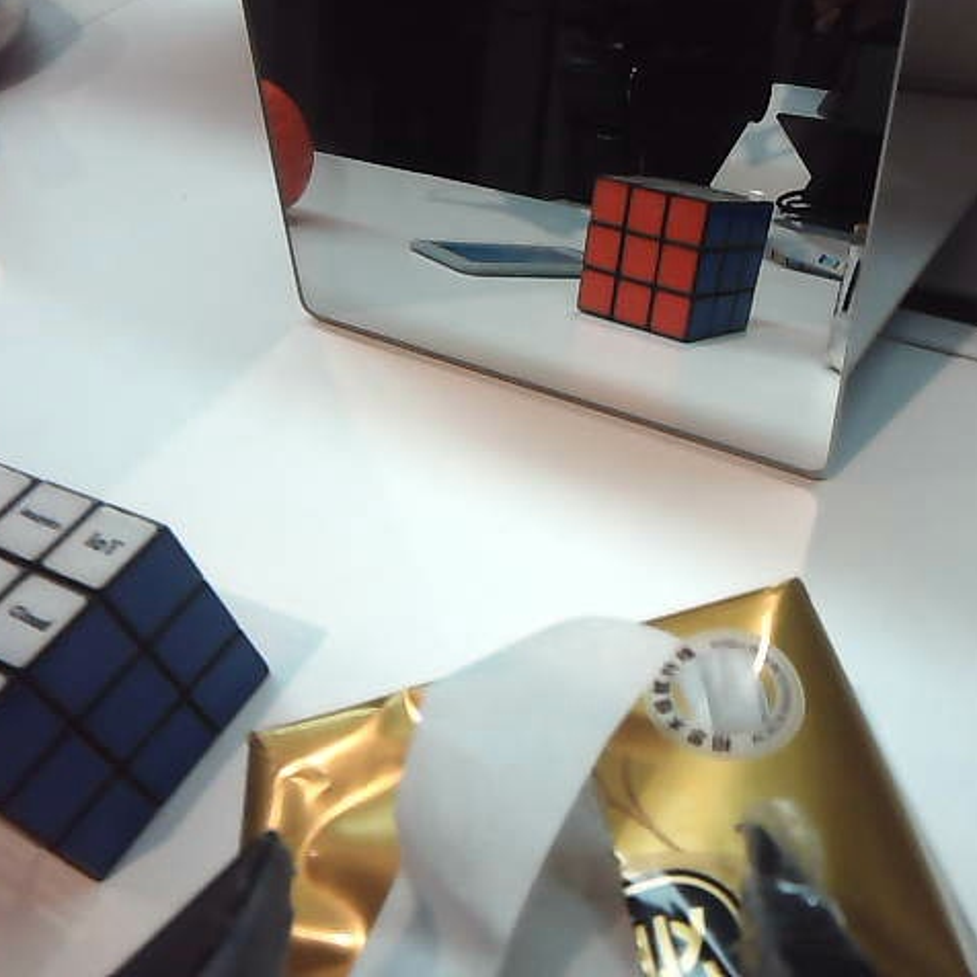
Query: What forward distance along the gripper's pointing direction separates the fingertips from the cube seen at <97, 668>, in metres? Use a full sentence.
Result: The fingertips would draw level with the cube seen at <97, 668> after a forward move of 0.073 m.
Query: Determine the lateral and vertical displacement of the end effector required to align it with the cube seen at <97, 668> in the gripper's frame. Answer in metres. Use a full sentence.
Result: Aligning the claw with the cube seen at <97, 668> in the gripper frame takes 0.092 m left and 0.045 m down.
